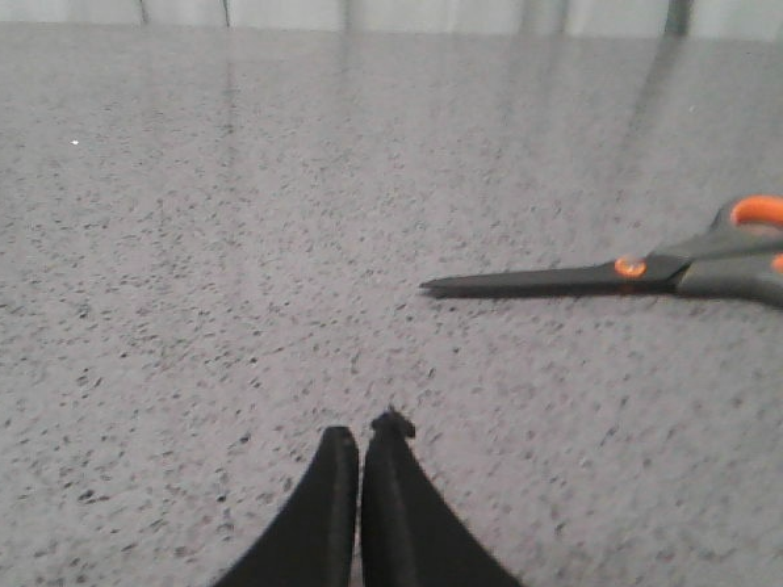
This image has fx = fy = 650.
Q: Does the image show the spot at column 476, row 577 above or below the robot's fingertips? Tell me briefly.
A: In the image, the spot at column 476, row 577 is below the robot's fingertips.
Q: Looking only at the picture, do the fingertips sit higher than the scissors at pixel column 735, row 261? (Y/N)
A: N.
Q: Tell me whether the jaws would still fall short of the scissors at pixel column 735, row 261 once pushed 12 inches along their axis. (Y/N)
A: N
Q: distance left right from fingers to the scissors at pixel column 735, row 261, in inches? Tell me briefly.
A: Close to 5.7 inches to the right.
